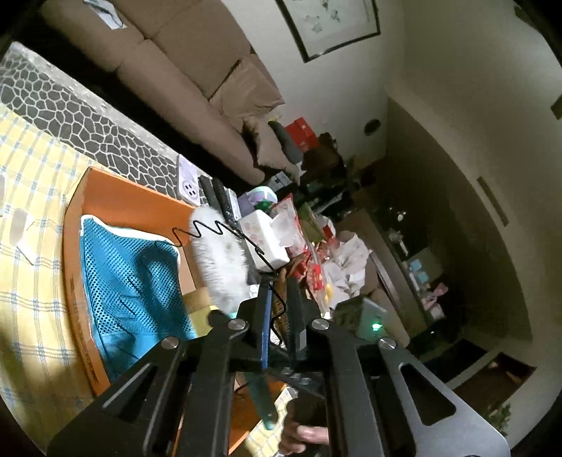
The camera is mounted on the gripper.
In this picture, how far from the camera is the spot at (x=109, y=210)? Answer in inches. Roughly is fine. 8
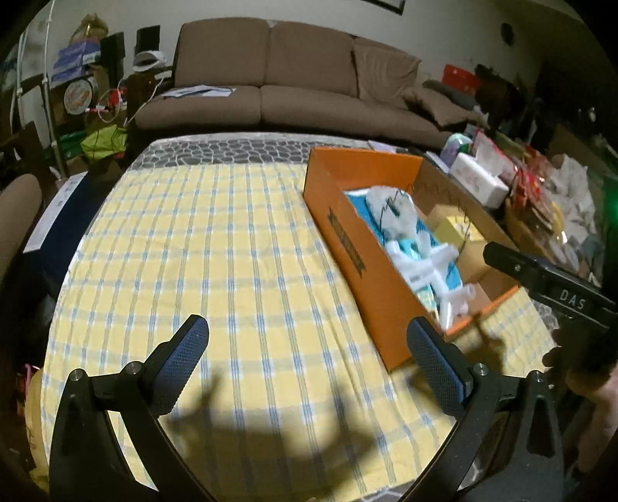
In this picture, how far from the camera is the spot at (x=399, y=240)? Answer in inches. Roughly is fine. 12
